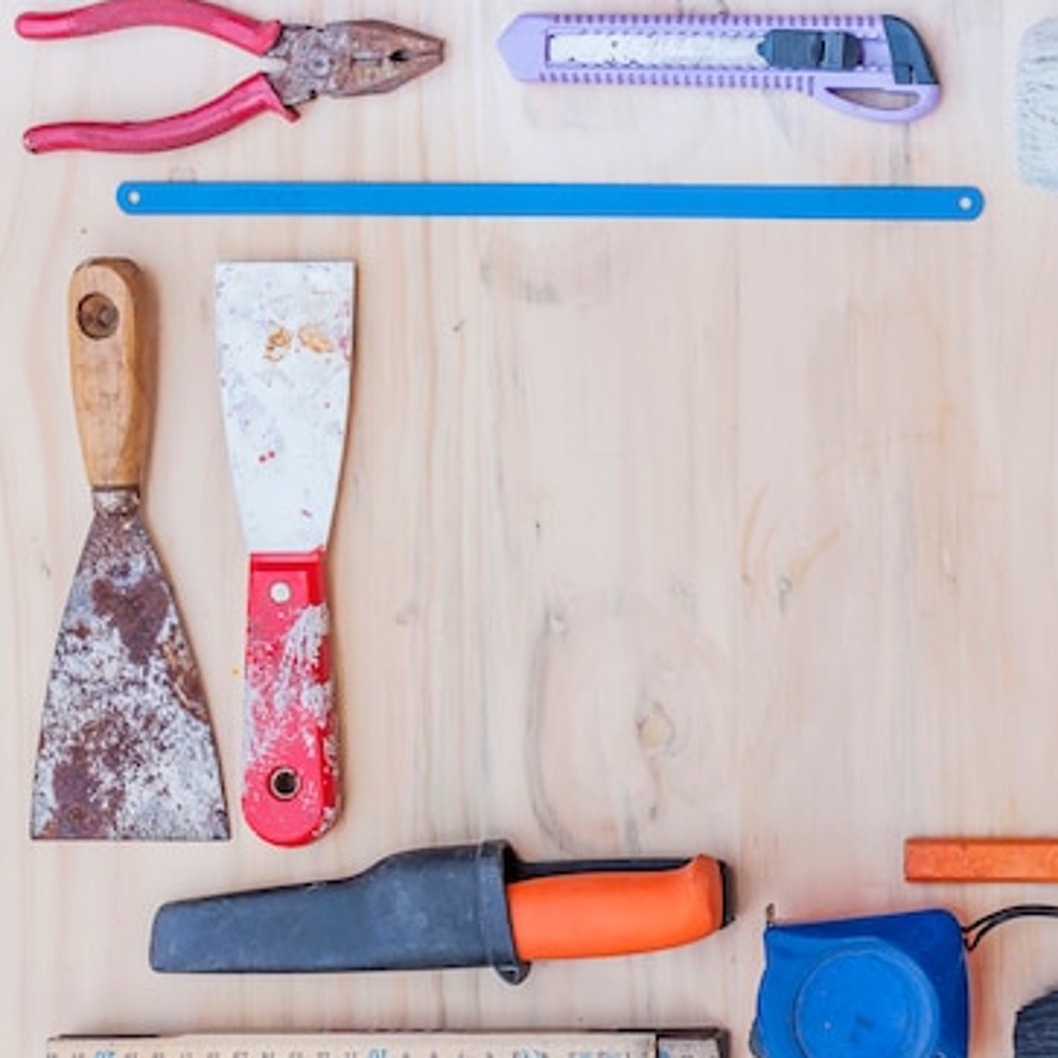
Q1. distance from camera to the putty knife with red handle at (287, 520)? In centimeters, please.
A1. approx. 104.9 cm

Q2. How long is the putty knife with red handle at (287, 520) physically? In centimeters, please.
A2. approx. 21.4 cm

